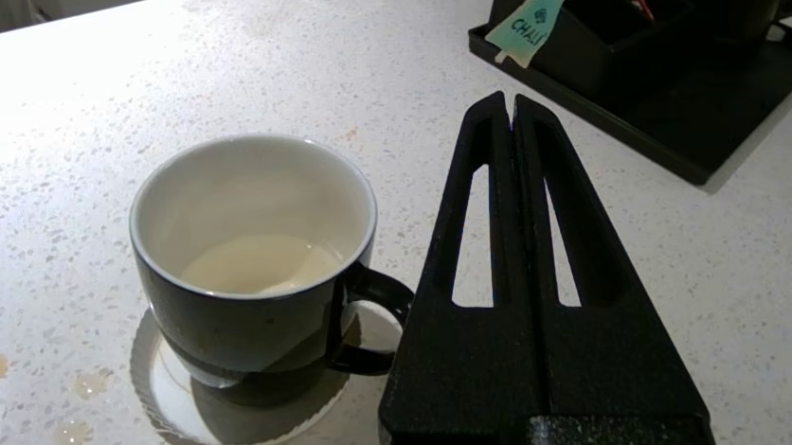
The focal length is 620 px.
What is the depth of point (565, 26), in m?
0.483
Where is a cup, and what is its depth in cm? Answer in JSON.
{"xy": [255, 207], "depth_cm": 28.8}
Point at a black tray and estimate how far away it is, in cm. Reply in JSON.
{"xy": [689, 119], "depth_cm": 51.9}
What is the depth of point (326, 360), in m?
0.270
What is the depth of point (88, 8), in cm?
102.9
